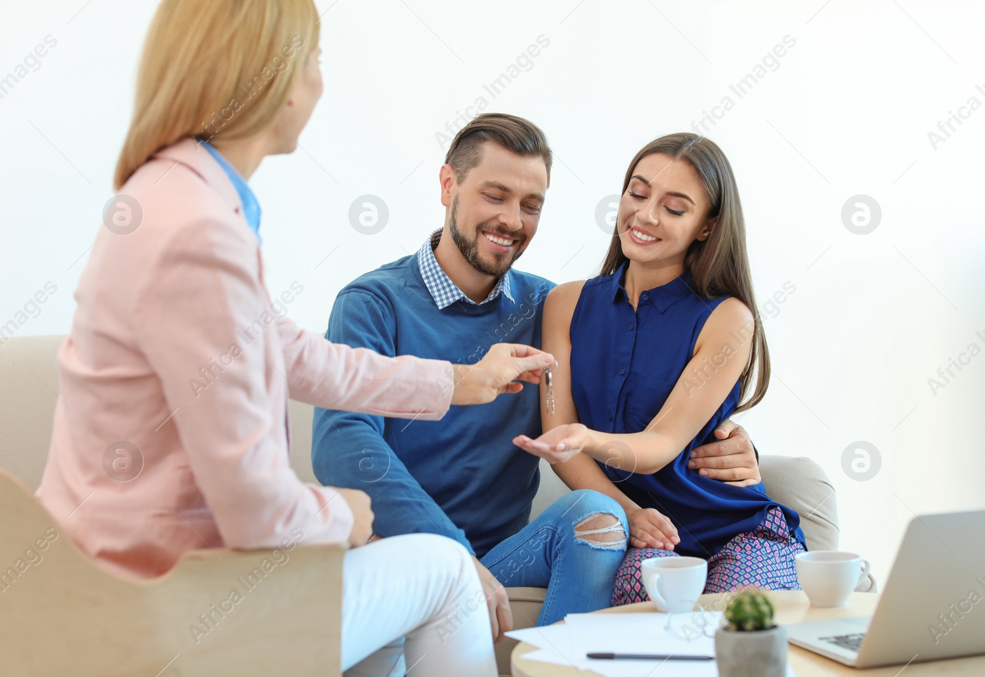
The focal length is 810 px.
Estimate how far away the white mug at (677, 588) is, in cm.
121.1
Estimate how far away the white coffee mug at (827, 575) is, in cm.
126.5
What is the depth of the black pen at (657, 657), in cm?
98.7
